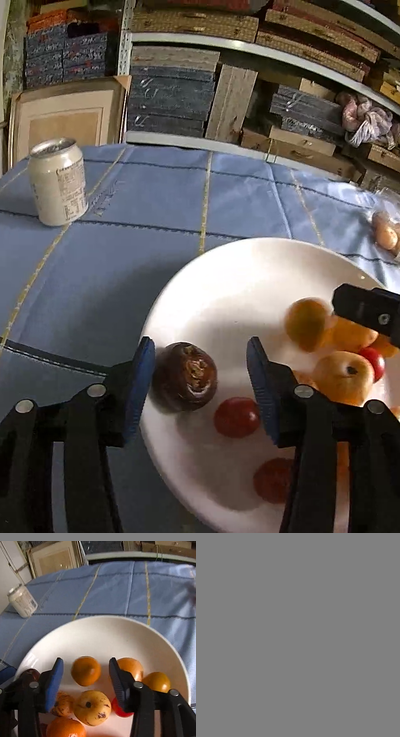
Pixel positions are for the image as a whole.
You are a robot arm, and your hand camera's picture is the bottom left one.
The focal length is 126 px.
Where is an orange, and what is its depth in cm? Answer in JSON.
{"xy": [86, 670], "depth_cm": 14.9}
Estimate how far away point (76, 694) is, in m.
0.168
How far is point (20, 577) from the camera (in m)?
1.216
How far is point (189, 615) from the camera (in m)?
0.187
